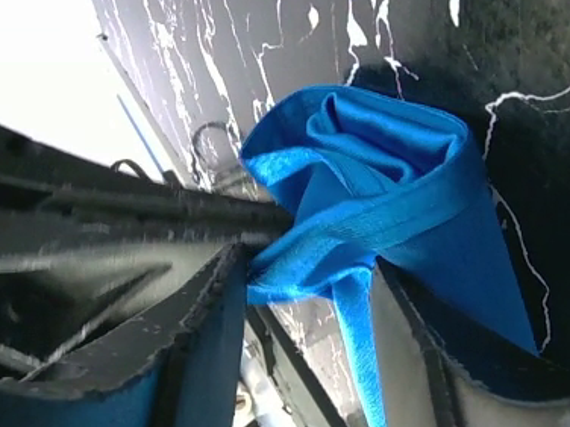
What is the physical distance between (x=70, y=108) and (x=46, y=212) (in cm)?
58.3

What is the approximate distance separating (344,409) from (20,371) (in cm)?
20.8

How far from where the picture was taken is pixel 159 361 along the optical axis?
0.264 feet

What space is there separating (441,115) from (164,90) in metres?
0.32

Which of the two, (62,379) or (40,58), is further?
(40,58)

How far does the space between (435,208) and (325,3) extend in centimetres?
6.5

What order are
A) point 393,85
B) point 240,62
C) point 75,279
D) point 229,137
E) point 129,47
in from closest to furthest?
point 393,85 → point 75,279 → point 240,62 → point 229,137 → point 129,47

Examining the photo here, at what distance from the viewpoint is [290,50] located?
18.0 cm

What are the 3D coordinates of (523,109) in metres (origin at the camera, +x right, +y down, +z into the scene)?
(0.041, -0.018, 0.099)

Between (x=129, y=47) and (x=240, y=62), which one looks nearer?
(x=240, y=62)

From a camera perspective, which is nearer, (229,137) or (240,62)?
(240,62)

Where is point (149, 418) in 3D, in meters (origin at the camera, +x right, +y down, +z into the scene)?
(-0.015, 0.022, 0.066)

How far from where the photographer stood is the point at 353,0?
133 mm

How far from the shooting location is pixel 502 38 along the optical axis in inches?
3.77

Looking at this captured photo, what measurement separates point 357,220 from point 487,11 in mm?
45

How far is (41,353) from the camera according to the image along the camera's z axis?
168 millimetres

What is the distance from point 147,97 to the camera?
499mm

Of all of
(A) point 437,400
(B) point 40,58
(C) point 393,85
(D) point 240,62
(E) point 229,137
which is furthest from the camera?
(B) point 40,58

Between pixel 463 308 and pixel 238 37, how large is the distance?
14.1 cm

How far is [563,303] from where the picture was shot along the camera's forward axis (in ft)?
0.37

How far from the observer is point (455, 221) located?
115mm

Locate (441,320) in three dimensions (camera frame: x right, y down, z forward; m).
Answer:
(0.025, 0.017, 0.096)

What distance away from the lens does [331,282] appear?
0.484ft
